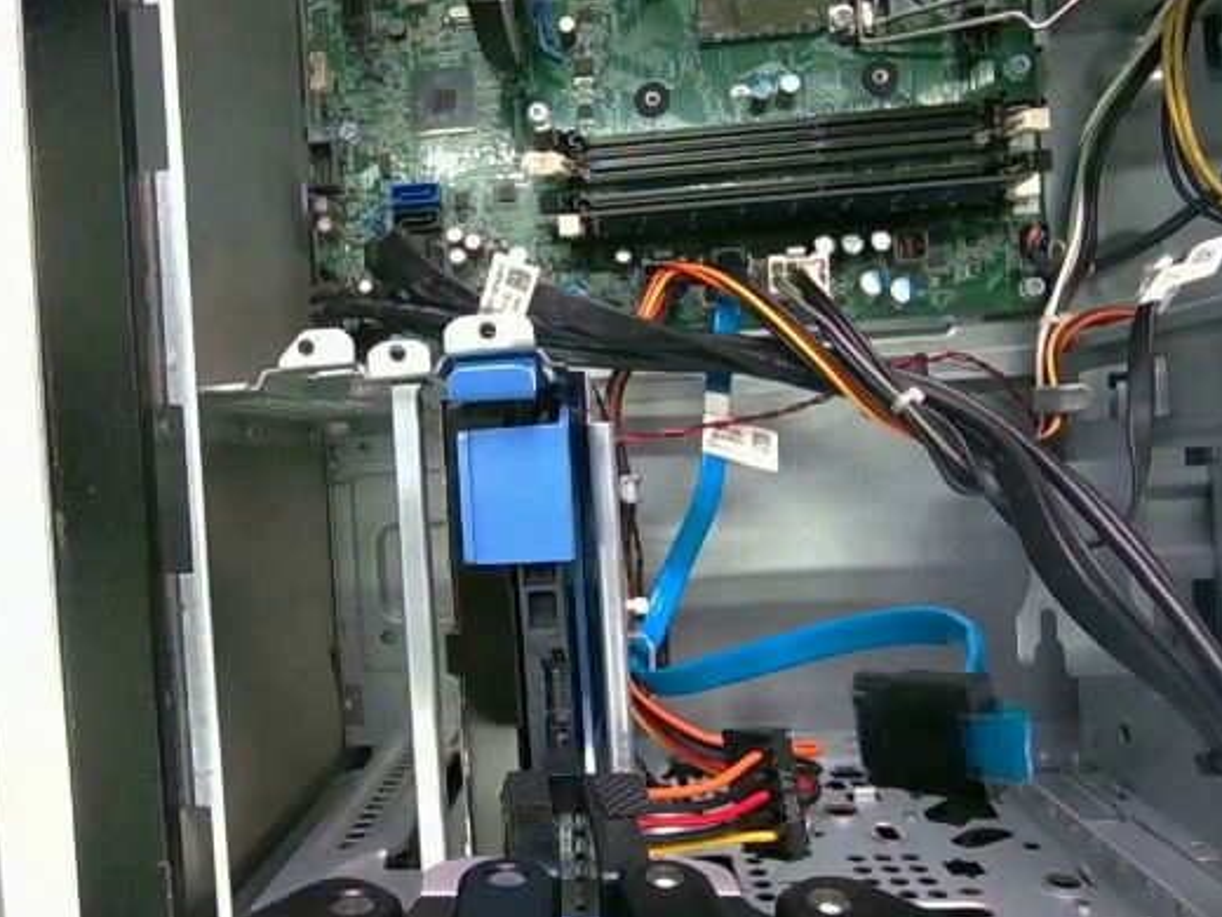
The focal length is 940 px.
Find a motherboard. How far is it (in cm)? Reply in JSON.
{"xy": [600, 81], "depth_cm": 31.9}
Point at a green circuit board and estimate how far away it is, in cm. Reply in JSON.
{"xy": [417, 111], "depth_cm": 32.4}
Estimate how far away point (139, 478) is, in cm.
17.1
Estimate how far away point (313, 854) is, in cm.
23.0
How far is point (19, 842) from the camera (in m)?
0.363
